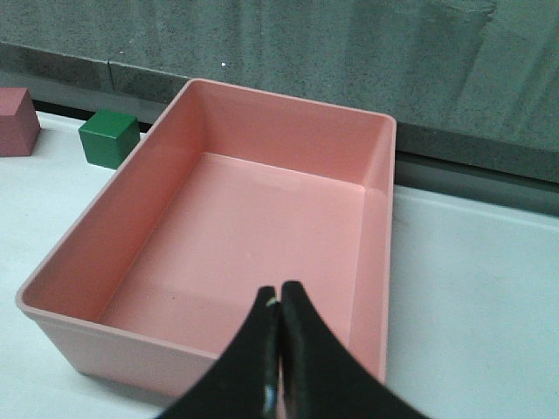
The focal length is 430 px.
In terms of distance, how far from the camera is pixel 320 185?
536 mm

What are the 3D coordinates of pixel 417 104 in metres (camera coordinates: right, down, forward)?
(0.171, -0.115, 0.523)

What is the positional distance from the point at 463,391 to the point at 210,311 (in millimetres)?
228

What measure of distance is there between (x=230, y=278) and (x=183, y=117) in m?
0.192

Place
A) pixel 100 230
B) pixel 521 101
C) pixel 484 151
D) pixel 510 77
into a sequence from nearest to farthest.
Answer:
pixel 100 230 < pixel 484 151 < pixel 521 101 < pixel 510 77

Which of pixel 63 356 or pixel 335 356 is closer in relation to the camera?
pixel 335 356

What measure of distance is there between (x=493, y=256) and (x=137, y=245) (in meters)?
0.385

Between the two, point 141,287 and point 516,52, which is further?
point 516,52

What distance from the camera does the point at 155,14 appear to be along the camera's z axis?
2.105 ft

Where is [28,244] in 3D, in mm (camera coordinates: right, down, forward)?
(-249, 46, 436)

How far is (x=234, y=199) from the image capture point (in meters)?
0.500

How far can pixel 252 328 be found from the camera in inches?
3.47

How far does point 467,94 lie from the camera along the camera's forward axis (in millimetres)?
555

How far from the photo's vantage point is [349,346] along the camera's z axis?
1.227 ft

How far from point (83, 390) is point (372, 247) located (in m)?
0.269

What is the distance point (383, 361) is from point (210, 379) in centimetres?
22.8

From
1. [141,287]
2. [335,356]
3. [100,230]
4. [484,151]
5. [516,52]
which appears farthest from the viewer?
[516,52]

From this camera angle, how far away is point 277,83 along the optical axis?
1.742 feet

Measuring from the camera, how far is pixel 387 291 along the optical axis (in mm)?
317

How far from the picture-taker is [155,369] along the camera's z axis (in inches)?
11.78

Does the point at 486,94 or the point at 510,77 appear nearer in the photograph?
the point at 486,94

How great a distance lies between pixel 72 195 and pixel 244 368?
1.559 ft

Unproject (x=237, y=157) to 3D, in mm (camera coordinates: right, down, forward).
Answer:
(-51, -54, 555)
